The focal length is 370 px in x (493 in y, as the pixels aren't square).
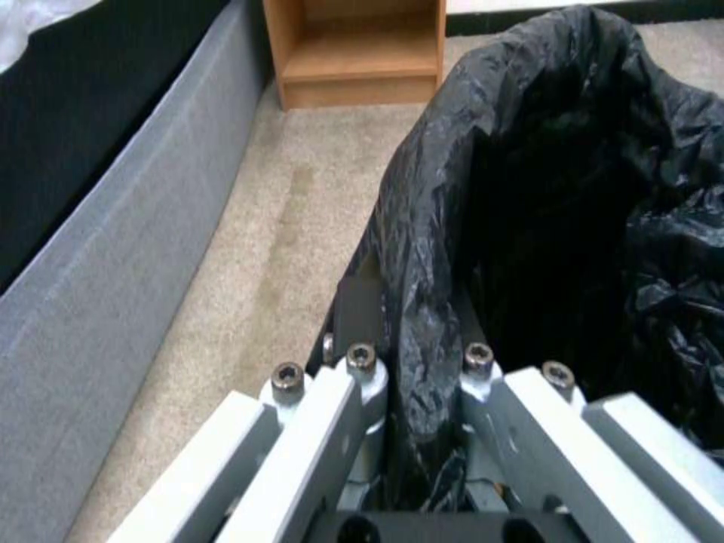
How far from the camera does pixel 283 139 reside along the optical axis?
85.7 centimetres

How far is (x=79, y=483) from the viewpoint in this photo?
0.420 meters

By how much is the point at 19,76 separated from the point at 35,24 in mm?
51

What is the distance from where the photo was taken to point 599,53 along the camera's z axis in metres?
0.144

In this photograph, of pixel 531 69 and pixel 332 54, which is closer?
pixel 531 69

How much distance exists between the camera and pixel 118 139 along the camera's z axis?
517 mm

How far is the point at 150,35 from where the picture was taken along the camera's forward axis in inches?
22.58

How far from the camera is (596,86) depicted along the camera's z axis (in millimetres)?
147

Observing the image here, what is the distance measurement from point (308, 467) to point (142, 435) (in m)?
0.514

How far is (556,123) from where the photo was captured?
0.149 metres

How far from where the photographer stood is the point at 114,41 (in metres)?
0.501

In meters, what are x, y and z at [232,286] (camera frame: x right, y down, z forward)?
(-0.216, 0.020, 0.615)

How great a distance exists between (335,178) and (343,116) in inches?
7.74

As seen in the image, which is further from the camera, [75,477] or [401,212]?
[75,477]

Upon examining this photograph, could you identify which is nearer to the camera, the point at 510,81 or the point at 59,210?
the point at 510,81

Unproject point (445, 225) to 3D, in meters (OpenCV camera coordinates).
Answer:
(0.024, -0.009, 0.105)

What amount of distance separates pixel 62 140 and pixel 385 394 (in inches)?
20.26

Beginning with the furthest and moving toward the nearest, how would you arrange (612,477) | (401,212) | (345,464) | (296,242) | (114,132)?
(296,242)
(114,132)
(401,212)
(345,464)
(612,477)

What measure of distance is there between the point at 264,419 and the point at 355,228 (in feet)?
1.957

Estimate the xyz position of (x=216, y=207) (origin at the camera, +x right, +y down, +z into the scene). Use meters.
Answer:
(-0.275, -0.088, 0.692)

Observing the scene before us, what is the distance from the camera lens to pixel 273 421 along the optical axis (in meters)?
0.084

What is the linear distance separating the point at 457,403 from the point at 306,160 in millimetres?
759

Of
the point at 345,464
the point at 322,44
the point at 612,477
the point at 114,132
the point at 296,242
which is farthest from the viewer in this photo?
the point at 322,44
